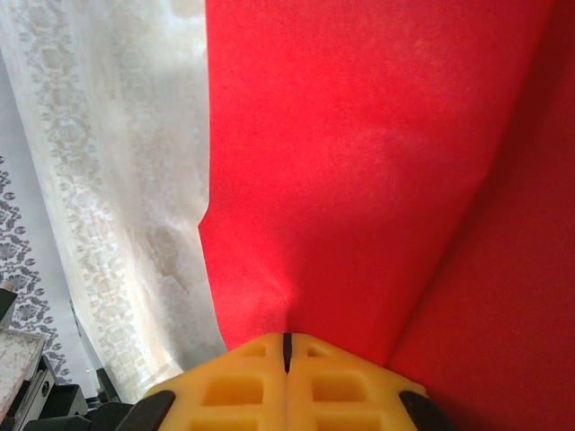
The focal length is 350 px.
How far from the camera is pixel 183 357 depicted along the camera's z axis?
7.15 inches

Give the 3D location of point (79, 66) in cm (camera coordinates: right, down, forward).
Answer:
(-11.6, -8.5, 19.5)

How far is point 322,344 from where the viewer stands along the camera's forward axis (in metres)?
0.082

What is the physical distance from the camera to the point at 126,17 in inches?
5.08

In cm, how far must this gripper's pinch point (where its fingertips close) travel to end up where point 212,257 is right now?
4.7

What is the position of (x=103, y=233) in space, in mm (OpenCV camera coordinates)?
(-136, 11, 260)

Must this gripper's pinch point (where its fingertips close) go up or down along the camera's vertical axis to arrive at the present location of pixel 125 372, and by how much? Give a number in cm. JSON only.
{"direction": "down", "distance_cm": 11.9}

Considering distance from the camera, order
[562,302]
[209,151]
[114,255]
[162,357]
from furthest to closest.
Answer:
[114,255] > [162,357] > [209,151] > [562,302]

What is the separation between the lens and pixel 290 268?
0.316 ft

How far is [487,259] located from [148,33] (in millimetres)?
121

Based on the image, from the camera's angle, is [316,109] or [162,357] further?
[162,357]

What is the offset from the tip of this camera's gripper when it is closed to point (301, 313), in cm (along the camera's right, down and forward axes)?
(0.3, -0.9, 0.4)

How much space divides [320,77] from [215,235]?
0.064 m

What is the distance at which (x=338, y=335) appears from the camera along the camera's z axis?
0.093 meters

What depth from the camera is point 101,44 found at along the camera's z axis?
158 millimetres

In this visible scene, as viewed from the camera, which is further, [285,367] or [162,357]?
[162,357]

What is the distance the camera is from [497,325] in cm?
6.2

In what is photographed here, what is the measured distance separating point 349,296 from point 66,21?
217 millimetres

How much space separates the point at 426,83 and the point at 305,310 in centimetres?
6.2

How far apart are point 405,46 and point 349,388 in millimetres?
66

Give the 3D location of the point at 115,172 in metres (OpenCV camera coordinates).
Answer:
(-0.094, -0.025, 0.192)

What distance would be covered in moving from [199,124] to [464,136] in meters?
0.075

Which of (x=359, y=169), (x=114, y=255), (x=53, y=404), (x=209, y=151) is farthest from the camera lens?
(x=114, y=255)

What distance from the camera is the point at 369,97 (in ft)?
0.233

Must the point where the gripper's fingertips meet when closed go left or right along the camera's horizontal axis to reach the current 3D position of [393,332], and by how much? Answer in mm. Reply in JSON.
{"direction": "right", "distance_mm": 24}

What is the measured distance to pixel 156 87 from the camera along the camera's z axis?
12.3 centimetres
